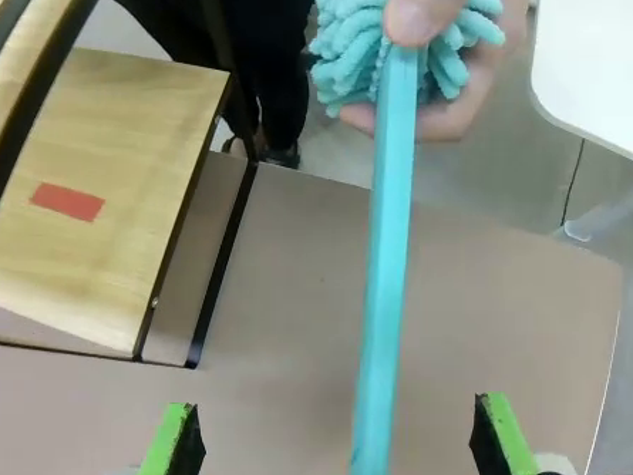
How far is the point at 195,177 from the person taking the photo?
1.074 ft

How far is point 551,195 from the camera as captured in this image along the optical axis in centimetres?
145.8

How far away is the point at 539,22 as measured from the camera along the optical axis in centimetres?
56.1

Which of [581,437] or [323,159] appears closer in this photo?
[581,437]

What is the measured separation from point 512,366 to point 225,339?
269 mm

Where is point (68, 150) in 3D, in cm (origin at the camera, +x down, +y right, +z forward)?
(-6.2, -17.2, 32.6)

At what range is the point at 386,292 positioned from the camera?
17.7 centimetres

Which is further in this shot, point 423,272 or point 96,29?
point 96,29

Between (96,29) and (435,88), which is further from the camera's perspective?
(96,29)

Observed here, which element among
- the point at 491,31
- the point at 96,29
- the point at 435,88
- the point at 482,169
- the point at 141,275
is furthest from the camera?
the point at 96,29

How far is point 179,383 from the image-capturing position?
1.446 ft

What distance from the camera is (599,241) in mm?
1422

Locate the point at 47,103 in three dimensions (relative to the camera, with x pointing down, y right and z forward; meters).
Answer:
(-0.101, -0.198, 0.336)

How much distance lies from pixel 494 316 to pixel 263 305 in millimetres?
216

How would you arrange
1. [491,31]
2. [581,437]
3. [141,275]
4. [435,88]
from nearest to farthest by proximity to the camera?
[491,31] → [435,88] → [141,275] → [581,437]

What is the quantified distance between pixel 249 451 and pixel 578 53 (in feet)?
1.907

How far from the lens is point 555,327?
0.458 metres

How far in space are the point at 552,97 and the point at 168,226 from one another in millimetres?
451

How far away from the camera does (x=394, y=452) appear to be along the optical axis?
0.428 m

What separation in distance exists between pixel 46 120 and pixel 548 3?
59.1 centimetres

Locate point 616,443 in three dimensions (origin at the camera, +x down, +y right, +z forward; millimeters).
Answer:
(605, 903, 1265)

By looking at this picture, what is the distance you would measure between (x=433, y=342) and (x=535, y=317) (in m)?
0.107

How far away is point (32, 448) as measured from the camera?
420 millimetres
